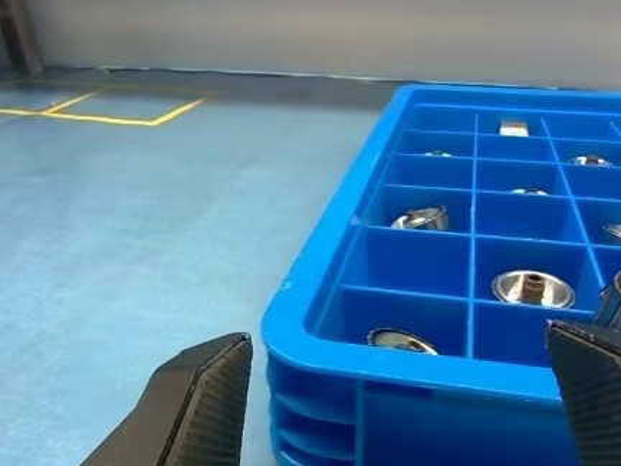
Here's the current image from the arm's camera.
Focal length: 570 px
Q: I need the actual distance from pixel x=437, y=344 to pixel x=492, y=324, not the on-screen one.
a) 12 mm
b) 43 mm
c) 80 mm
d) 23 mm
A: d
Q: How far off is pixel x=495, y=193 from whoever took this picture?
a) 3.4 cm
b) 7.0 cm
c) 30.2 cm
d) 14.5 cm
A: c
